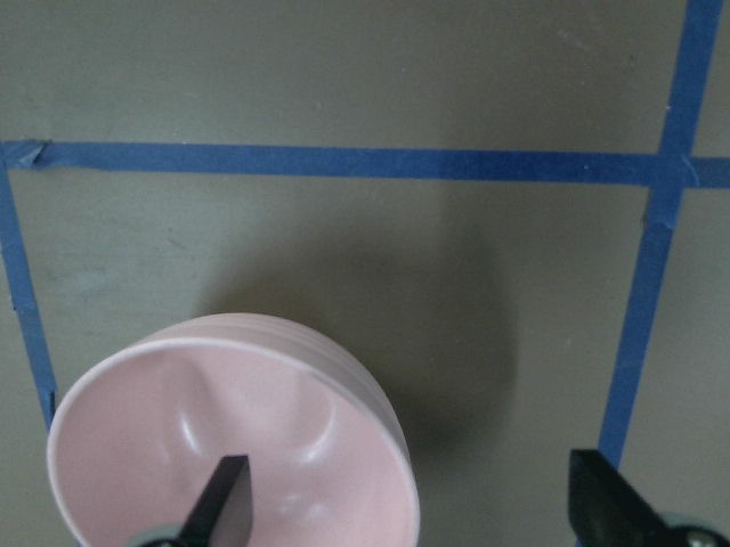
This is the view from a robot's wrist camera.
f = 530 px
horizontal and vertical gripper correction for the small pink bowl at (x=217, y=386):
left by 2.8 in, then up by 0.3 in
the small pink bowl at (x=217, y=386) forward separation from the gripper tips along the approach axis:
2.0 in
